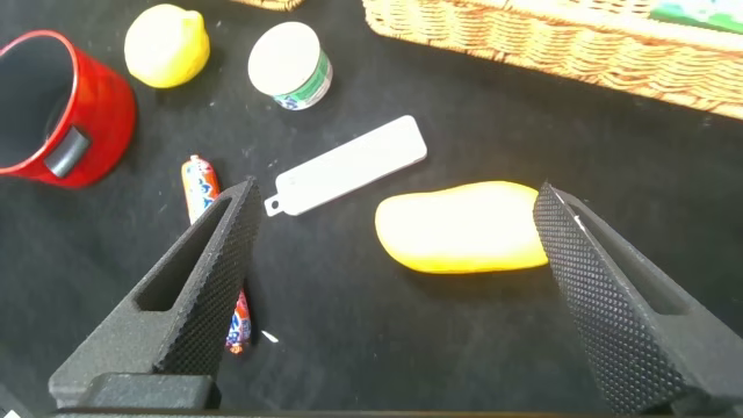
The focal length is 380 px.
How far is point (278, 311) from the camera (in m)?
0.310
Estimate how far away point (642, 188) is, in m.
0.245
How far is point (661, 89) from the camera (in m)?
0.245
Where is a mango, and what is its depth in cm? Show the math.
Pixel: (466, 226)
Endpoints: (454, 187), (464, 272)
Apparent size = sqrt((464 - 454)^2 + (272 - 187)^2) = 86 px
Physical size ≈ 5.5 cm
Depth = focal length * physical size / apparent size = 380 * 5.5 / 86 = 24.3 cm
